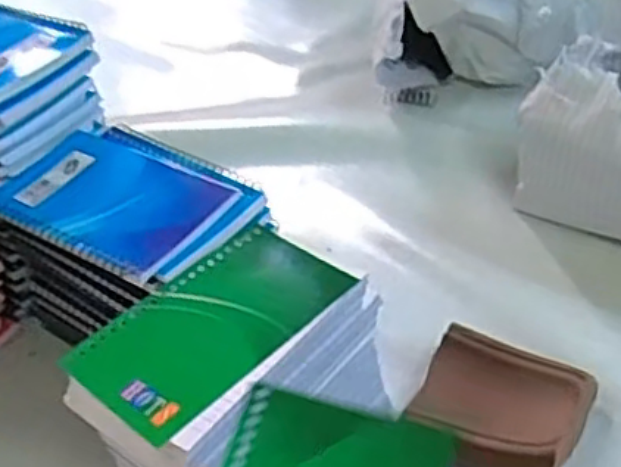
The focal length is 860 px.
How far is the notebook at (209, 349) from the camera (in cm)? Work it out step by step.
Endpoints: (107, 407), (297, 247)
Actual span ≈ 12.1 cm
Span in the image = √((297 - 107)² + (407 - 247)²) = 248 px
Depth = focal length · actual span / span in the image = 860 · 12.1 / 248 = 42.0 cm
